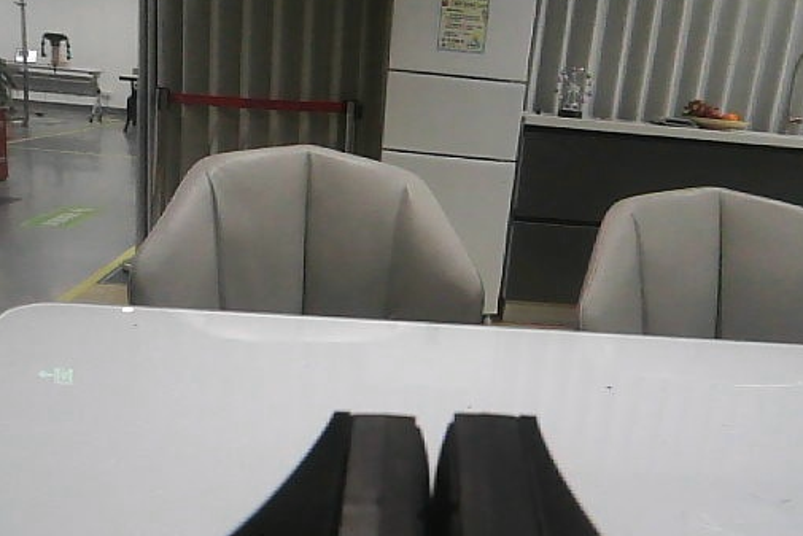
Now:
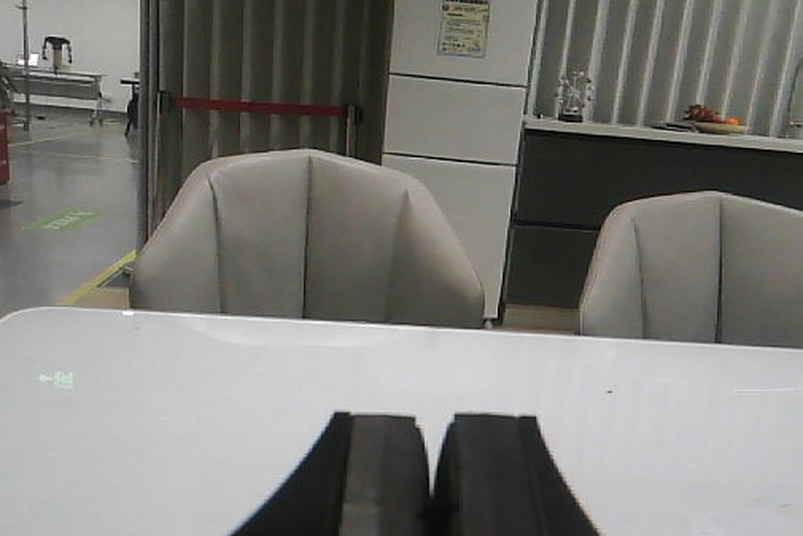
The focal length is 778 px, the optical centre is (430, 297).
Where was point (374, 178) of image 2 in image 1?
[373, 174]
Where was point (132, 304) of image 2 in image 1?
[131, 300]
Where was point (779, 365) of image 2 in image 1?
[779, 360]
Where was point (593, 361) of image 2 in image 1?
[593, 357]
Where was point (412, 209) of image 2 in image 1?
[412, 204]
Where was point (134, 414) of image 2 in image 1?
[133, 410]
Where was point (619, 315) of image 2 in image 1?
[618, 311]
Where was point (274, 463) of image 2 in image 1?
[273, 459]
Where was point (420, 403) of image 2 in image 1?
[420, 401]
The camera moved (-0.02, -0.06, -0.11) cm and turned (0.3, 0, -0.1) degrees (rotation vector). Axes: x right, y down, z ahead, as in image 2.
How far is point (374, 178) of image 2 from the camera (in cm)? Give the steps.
Same point in image 1: (373, 174)
Lens distortion: small
Without the rotation = (373, 174) rotated by (-0.3, 0, 0.1) degrees = (373, 178)
Disparity in x = 373 - 374 = -1 px, too small to triangulate
Depth ≈ 118.0 cm
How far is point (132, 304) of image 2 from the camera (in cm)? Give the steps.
Same point in image 1: (131, 300)
Lens distortion: small
Without the rotation = (131, 300) rotated by (-0.3, 0, 0.1) degrees = (131, 304)
Disparity in x = 131 - 132 = -1 px, too small to triangulate
Depth ≈ 102.2 cm
